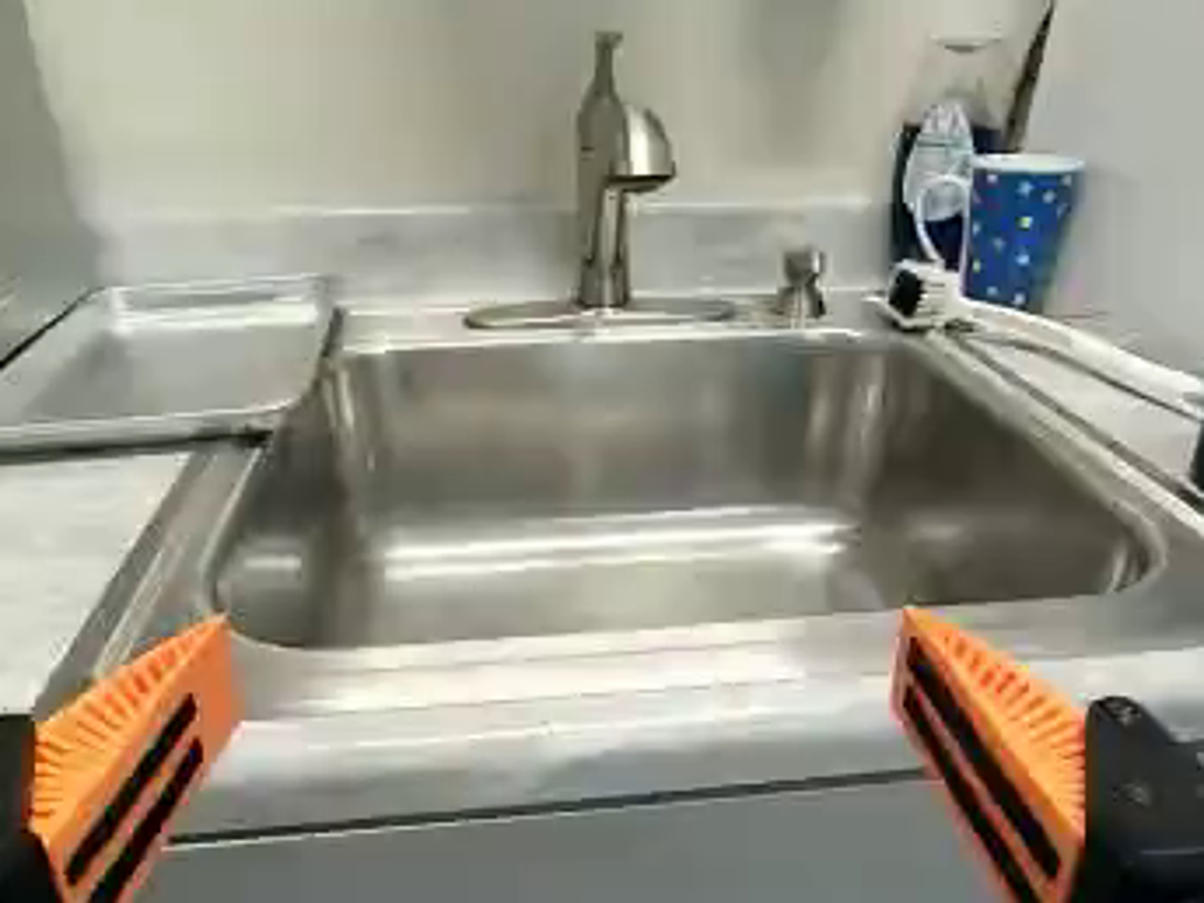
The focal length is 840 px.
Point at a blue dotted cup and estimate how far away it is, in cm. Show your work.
Position in the image: (1020, 194)
Opposite edges: (975, 299), (1008, 156)
Apparent span = sqrt((1008 - 975)^2 + (299 - 156)^2) = 147 px
Actual span ≈ 12.6 cm
Depth = focal length * actual span / apparent span = 840 * 12.6 / 147 = 72.0 cm
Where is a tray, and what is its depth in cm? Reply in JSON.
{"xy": [148, 362], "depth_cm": 70.4}
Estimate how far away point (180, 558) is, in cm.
45.7
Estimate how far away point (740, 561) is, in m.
0.794
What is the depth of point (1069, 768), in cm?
12.7
